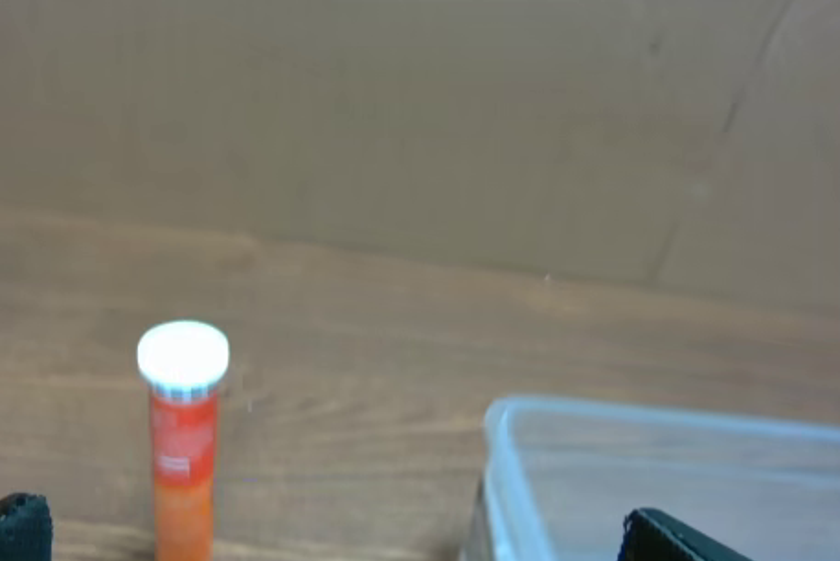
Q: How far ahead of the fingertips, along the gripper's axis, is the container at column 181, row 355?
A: 0.129 m
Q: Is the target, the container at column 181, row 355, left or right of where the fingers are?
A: left
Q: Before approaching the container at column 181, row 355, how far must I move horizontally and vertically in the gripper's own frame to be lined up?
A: 0.058 m to the left and 0.042 m down
